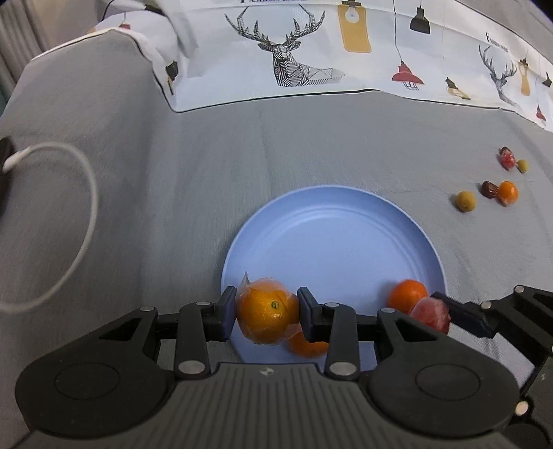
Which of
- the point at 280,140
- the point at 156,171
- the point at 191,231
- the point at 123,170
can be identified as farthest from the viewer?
the point at 280,140

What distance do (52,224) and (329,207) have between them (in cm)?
23.4

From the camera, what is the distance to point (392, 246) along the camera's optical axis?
0.750ft

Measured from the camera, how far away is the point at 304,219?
0.797 feet

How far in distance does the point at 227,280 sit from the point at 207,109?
0.28 m

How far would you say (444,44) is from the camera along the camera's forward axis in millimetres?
370

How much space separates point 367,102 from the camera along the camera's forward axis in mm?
361

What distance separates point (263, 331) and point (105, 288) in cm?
12.4

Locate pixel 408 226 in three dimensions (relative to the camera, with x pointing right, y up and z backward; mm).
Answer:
(136, 3, -226)

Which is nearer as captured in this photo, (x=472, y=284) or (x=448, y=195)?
(x=472, y=284)

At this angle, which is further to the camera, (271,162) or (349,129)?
(349,129)

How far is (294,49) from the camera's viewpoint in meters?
0.39

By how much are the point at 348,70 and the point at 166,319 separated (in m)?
0.49

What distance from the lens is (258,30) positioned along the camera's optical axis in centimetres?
37.2

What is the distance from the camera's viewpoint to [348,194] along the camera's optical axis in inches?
9.61

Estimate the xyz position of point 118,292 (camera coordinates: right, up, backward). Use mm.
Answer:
(-118, -49, -172)

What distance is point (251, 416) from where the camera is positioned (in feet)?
0.14

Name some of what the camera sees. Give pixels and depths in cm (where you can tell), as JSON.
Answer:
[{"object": "light blue plate", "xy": [332, 235], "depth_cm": 23.7}, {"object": "deer-print cushion", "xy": [311, 52], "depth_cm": 39.5}, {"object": "white cable", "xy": [93, 221]}, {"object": "plastic-wrapped orange", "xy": [266, 316], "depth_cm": 11.7}]
